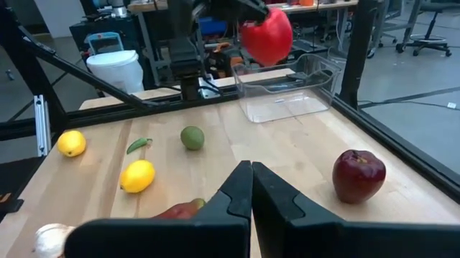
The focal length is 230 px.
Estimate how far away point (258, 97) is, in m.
0.559
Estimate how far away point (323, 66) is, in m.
0.623
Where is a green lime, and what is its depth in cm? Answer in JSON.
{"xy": [192, 135], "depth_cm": 49.9}
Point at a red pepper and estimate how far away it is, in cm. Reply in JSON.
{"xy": [266, 38], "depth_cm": 35.2}
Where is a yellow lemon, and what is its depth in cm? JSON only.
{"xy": [138, 175], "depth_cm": 40.4}
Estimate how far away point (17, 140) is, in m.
0.639
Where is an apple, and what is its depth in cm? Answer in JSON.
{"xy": [360, 170], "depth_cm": 32.9}
